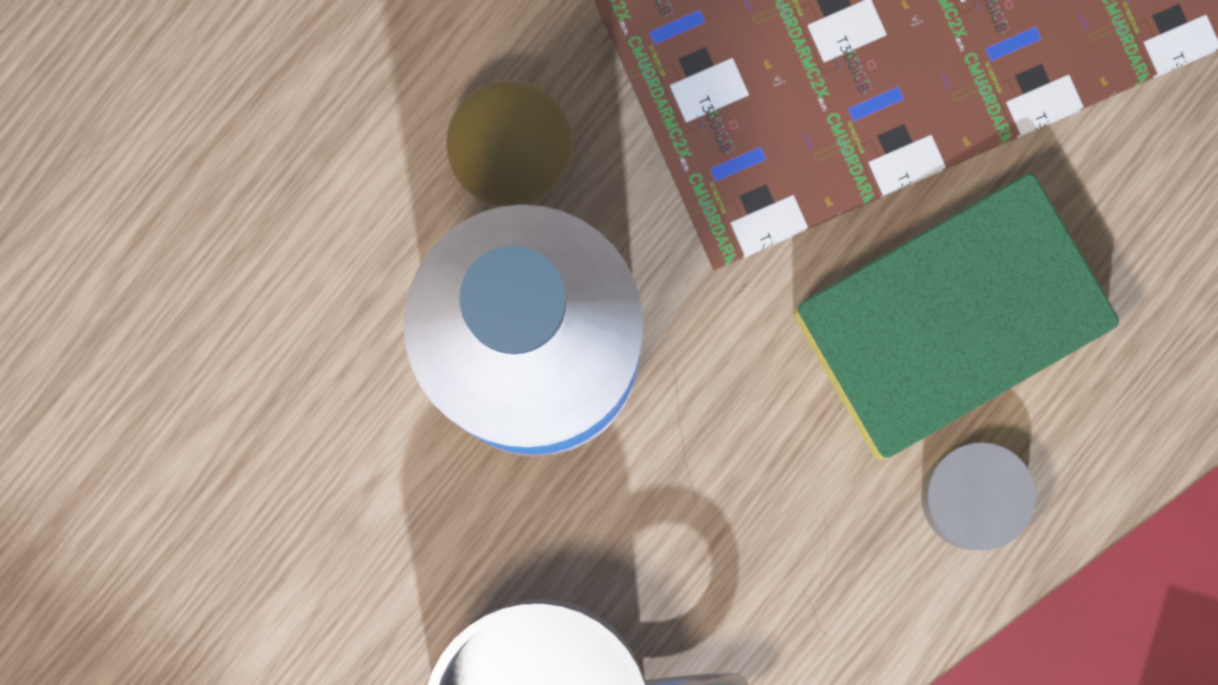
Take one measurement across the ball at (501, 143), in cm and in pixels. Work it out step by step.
True span ≈ 4.6 cm
Opposite edges: (446, 147), (572, 138)
Apparent span = √((572 − 446)² + (147 − 138)²) = 126 px
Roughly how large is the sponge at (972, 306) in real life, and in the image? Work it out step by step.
True span ≈ 10.2 cm
Opposite edges: (833, 386), (1077, 246)
Apparent span = √((1077 − 833)² + (386 − 246)²) = 281 px
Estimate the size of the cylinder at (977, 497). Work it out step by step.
True span ≈ 4.1 cm
Opposite edges: (921, 497), (1034, 497)
Apparent span = 1034 − 921 = 113 px
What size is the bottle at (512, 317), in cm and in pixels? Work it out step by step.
True span ≈ 7.9 cm
Opposite edges: (424, 259), (629, 395)
Apparent span = √((629 − 424)² + (395 − 259)²) = 246 px
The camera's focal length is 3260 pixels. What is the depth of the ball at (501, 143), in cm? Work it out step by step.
Distance from the camera = focal length × true span / apparent span = 3260 × 4.6 / 126 = 119.0 cm
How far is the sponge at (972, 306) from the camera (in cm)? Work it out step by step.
Distance from the camera = focal length × true span / apparent span = 3260 × 10.2 / 281 = 118.3 cm
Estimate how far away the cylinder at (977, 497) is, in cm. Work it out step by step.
Distance from the camera = focal length × true span / apparent span = 3260 × 4.1 / 113 = 118.3 cm
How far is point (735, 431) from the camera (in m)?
1.22
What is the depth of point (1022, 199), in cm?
119.0
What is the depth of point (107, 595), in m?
1.22
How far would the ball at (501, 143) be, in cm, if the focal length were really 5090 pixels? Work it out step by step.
Distance from the camera = focal length × true span / apparent span = 5090 × 4.6 / 126 = 185.8 cm
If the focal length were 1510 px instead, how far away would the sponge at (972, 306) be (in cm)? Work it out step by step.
Distance from the camera = focal length × true span / apparent span = 1510 × 10.2 / 281 = 54.8 cm
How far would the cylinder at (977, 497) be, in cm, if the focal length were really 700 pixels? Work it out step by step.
Distance from the camera = focal length × true span / apparent span = 700 × 4.1 / 113 = 25.4 cm
